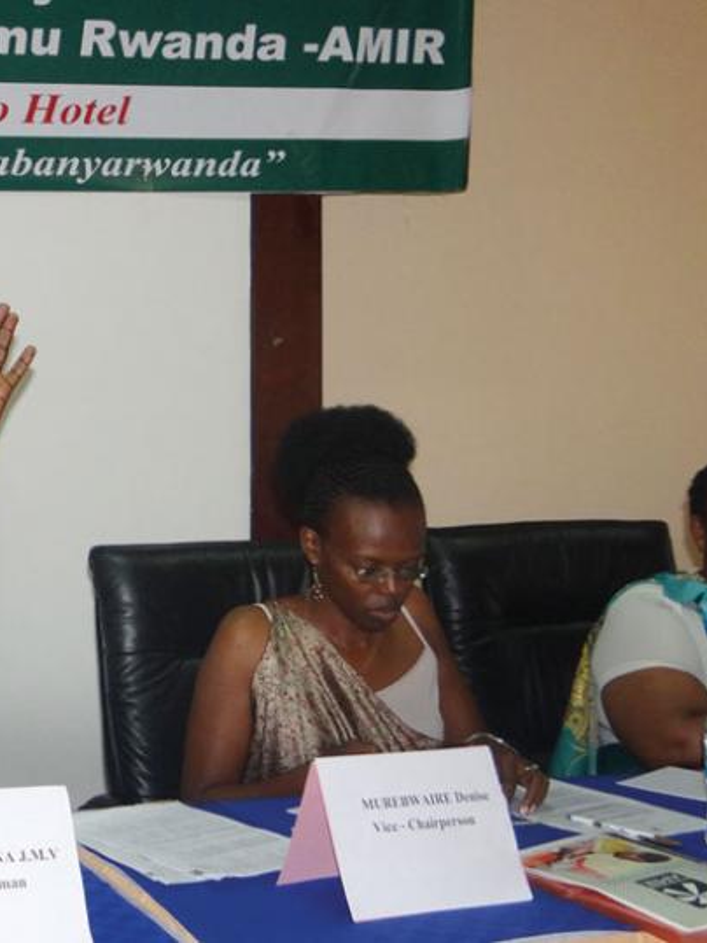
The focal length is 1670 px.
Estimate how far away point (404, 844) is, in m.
1.797
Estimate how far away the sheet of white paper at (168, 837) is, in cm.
201.4
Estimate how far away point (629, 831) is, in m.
2.080
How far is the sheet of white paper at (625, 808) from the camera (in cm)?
221.1
